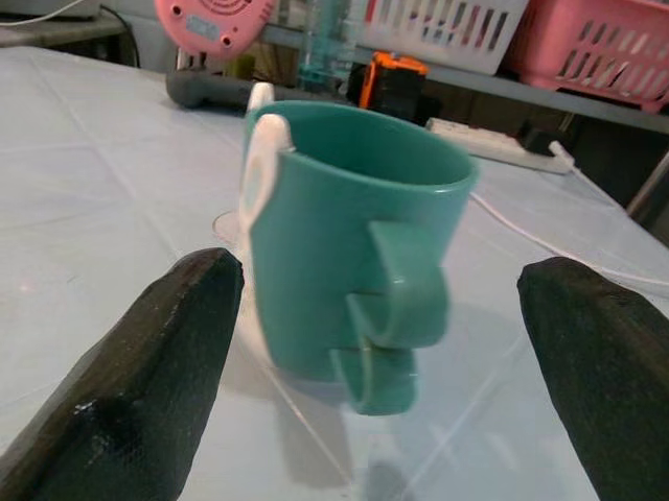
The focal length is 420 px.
the teal mug at (351, 206) overall length (metres): 0.11
